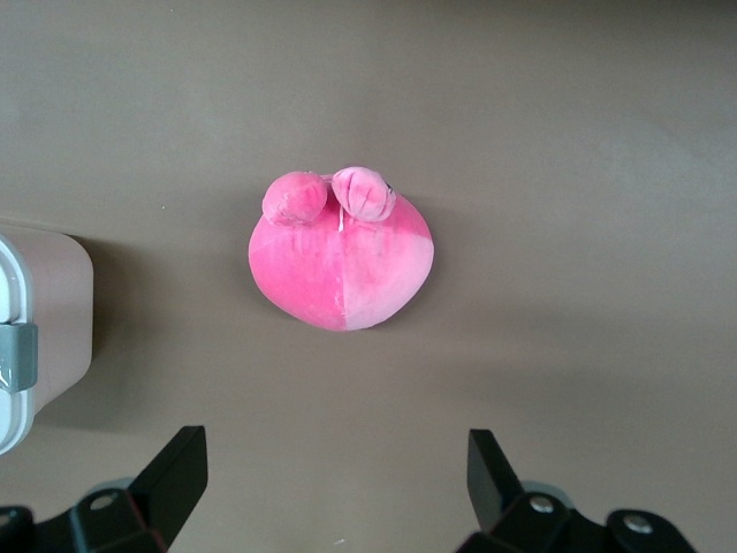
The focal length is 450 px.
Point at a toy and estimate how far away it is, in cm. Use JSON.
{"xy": [341, 250], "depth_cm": 39.6}
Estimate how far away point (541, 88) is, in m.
0.49
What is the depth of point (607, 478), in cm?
57.4
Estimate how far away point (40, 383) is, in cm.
44.7
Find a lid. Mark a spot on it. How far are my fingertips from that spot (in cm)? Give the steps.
Where the fingertips would meet: at (342, 440), depth ≈ 16.4 cm
Lid: at (19, 333), depth ≈ 39.8 cm
Forward = object depth − fingertip depth = 39.8 − 16.4 = 23.4 cm
Right of the fingertips ≈ -30.7 cm
Down from the fingertips ≈ -1.0 cm
Distance = √(forward² + right² + down²) = √(23.4² + (-30.7)² + (-1.0)²) = 38.6 cm
